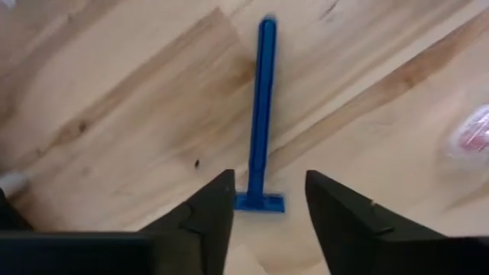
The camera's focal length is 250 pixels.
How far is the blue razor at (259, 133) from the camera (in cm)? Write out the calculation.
Actual size ≈ 10.9 cm
Edges: (259, 26), (259, 211)
Size in the image = 211 - 26 = 185 px
Depth = focal length * actual size / size in the image = 250 * 10.9 / 185 = 14.7 cm
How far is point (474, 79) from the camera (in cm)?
15.1
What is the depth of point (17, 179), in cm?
15.3
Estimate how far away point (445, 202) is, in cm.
17.1
